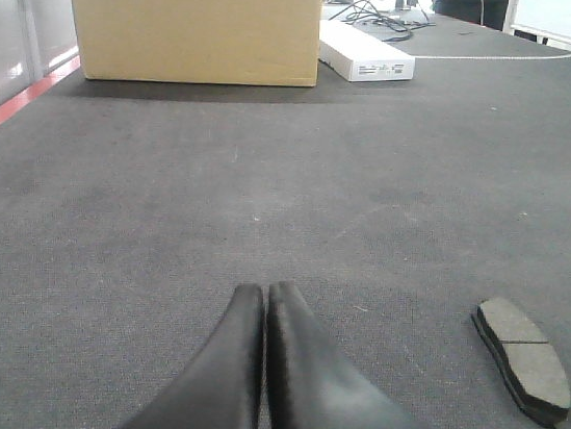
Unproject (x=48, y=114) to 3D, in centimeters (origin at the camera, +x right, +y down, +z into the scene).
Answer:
(-36.9, -15.6, 78.3)

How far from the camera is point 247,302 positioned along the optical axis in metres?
0.109

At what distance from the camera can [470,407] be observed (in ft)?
1.039

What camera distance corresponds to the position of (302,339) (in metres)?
0.096

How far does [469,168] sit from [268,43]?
47.5 centimetres

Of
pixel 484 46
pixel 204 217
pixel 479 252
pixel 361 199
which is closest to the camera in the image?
pixel 479 252

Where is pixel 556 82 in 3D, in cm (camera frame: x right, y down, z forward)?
(56.8, -27.7, 109.8)

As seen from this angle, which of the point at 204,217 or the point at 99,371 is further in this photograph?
the point at 204,217

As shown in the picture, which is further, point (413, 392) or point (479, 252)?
point (479, 252)

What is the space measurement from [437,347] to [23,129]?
62.8 centimetres

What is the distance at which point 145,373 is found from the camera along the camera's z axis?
326 millimetres

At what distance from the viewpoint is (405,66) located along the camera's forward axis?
106.2cm

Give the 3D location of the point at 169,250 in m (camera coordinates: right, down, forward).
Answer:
(-0.103, 0.032, 0.451)

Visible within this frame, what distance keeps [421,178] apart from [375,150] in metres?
0.099

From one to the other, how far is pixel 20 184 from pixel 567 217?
57.9 cm

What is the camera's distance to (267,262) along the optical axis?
0.439 m

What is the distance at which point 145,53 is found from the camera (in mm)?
947

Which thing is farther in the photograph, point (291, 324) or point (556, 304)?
point (556, 304)

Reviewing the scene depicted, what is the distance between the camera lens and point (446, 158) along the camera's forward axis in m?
0.676

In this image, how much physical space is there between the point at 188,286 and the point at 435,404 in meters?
0.195

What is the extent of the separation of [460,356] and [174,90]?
744mm

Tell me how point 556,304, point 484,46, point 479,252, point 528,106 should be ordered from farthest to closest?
point 484,46 → point 528,106 → point 479,252 → point 556,304

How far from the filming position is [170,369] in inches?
12.98
